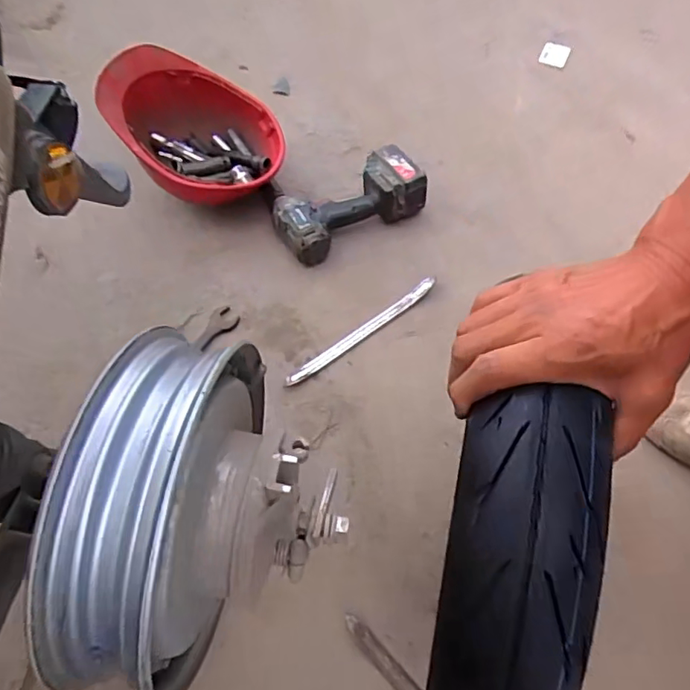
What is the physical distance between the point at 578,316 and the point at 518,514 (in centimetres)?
11.6

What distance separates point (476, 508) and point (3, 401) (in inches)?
25.51

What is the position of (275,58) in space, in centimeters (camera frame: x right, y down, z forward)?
(-18.5, -76.9, 147.1)

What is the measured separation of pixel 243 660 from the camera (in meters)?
0.57

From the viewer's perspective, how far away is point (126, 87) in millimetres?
828

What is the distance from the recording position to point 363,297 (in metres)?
0.86

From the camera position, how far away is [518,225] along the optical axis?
0.94 metres

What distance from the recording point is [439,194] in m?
0.93

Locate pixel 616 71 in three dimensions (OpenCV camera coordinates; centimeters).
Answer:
(59.4, -59.7, 119.8)

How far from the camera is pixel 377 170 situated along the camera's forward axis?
2.915 ft

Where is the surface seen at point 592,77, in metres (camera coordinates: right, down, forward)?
(0.541, -0.585, 1.196)

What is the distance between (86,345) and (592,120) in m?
1.02

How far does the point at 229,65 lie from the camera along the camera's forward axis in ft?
3.80

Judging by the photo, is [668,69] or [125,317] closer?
[125,317]

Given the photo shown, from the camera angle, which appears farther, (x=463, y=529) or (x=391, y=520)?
(x=391, y=520)

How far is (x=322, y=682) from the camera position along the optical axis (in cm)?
57.3

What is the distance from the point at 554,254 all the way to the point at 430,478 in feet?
1.54

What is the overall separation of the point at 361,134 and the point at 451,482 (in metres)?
0.67

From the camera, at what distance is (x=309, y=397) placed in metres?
0.74

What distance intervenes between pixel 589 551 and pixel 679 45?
1.37 metres

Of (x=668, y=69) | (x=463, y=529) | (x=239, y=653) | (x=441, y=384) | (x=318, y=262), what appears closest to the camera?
(x=463, y=529)

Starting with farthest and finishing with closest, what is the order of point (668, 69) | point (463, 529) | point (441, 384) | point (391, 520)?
point (668, 69)
point (441, 384)
point (391, 520)
point (463, 529)

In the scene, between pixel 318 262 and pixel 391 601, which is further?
pixel 318 262
